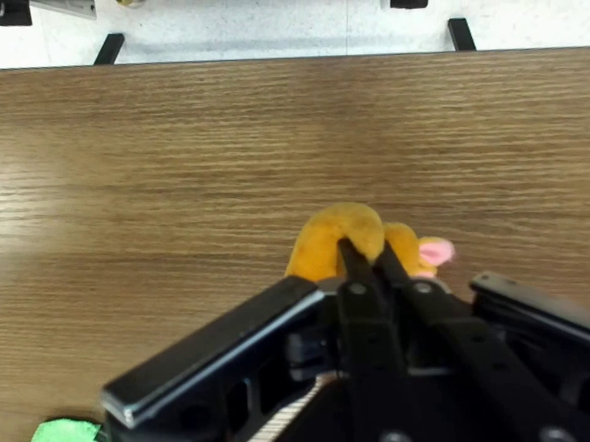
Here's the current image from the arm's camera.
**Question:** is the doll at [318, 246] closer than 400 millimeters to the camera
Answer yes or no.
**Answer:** yes

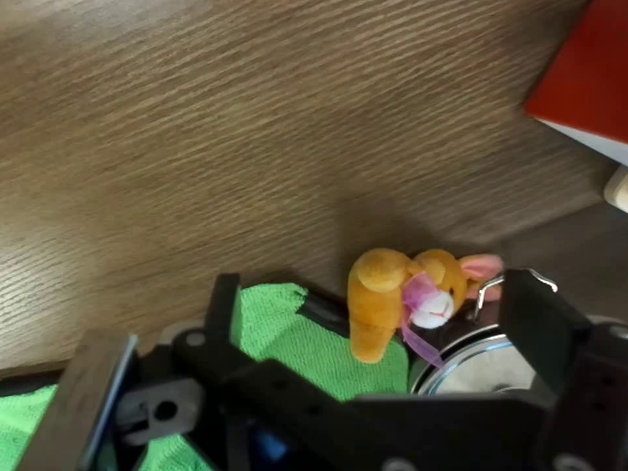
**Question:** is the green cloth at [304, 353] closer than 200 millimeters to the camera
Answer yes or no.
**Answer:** no

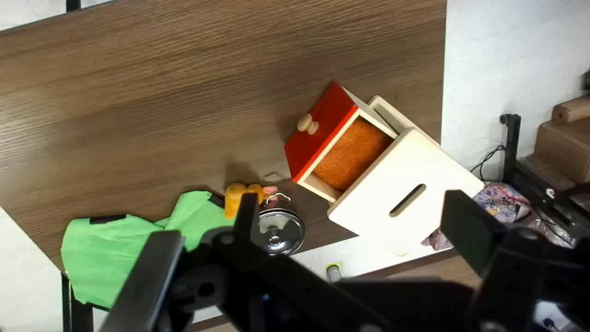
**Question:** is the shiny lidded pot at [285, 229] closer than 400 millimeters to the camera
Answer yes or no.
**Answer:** no

